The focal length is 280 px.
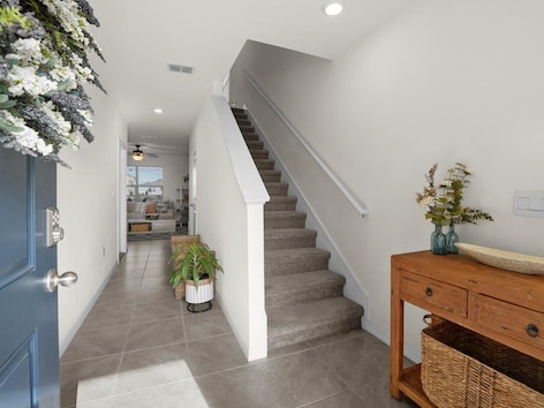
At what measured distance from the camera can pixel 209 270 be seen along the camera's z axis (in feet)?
8.55

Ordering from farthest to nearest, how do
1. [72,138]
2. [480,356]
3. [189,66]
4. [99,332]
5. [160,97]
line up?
[160,97], [189,66], [99,332], [480,356], [72,138]

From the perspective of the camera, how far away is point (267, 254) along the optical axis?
281cm

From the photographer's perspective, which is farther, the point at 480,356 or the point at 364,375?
the point at 364,375

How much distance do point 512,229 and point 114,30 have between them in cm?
293

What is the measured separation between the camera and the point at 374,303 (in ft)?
7.49

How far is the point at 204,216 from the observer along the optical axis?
12.4 ft

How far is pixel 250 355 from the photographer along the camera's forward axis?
1.94 meters

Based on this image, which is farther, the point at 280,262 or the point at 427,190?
the point at 280,262

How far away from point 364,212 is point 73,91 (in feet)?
6.79

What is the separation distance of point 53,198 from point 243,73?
17.4ft

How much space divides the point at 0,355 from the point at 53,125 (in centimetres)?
55

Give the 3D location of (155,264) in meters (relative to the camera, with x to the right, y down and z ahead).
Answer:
(-1.93, 1.00, 4.49)

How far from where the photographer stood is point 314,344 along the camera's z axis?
2.16m

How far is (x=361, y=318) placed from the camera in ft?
7.87

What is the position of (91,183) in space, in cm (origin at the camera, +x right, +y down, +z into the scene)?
(-185, -21, 279)

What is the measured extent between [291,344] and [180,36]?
259 cm

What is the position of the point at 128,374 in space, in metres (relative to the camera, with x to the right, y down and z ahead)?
(-0.94, 1.11, 1.78)

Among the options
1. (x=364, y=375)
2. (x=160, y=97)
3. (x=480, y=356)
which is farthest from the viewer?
(x=160, y=97)

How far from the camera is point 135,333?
2.28 metres

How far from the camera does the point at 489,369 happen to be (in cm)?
120

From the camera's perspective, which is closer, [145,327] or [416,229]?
[416,229]

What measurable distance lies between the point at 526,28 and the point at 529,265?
1146 millimetres
